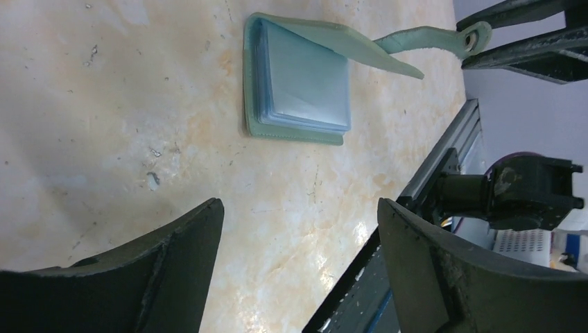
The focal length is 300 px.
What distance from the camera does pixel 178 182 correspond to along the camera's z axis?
0.165 metres

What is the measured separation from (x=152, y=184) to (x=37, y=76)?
6.5cm

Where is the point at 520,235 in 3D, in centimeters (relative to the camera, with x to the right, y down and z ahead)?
(52.8, 16.4, 70.6)

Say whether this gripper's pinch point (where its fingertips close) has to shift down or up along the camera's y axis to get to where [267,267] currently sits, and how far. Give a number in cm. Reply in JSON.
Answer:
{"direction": "down", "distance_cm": 5.2}

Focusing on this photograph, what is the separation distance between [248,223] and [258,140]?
0.057m

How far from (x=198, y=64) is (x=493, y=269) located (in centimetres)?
16.8

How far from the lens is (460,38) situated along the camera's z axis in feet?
0.473

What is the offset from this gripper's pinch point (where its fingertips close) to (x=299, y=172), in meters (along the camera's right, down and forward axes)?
(0.001, -0.015, 0.087)

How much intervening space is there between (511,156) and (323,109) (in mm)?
307

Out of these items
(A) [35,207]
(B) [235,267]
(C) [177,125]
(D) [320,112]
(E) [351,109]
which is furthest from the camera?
(E) [351,109]

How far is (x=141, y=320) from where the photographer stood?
0.071 m

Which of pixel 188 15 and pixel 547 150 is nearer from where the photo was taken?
pixel 188 15

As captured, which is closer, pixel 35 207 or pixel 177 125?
pixel 35 207

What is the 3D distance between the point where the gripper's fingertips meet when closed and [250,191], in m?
0.061

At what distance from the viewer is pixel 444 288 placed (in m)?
0.078

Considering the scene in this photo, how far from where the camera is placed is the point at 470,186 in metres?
0.406

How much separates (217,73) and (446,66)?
1.472ft

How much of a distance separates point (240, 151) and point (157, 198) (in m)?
0.059

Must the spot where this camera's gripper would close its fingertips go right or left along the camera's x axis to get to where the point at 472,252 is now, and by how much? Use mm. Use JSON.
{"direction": "right", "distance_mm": 48}

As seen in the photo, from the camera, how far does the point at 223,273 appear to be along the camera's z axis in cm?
18.6

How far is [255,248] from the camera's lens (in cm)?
20.4

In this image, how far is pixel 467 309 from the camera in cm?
6.8

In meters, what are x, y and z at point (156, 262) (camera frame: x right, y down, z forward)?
(-0.038, 0.025, 0.079)

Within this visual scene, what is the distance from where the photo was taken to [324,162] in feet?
0.851

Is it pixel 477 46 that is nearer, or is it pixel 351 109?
pixel 477 46

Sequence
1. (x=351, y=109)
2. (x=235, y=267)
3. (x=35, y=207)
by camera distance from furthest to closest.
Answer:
(x=351, y=109) > (x=235, y=267) > (x=35, y=207)

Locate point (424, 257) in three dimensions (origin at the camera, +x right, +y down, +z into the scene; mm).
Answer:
(38, 28, 91)
